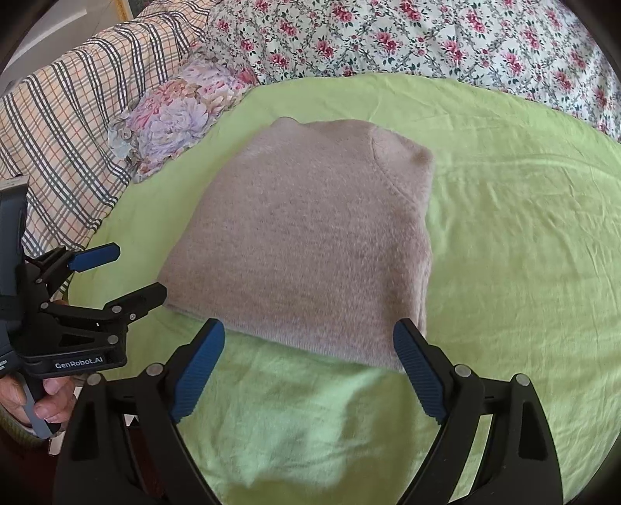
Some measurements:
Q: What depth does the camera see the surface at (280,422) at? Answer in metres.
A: Around 0.138 metres.
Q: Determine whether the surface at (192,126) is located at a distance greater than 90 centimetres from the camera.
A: No.
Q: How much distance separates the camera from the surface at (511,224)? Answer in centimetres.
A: 18.4 centimetres, roughly.
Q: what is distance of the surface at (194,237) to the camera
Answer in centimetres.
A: The camera is 20.0 centimetres from the surface at (194,237).
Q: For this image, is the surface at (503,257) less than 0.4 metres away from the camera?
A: Yes.
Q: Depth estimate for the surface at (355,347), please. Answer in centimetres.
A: The depth is 13.9 centimetres.
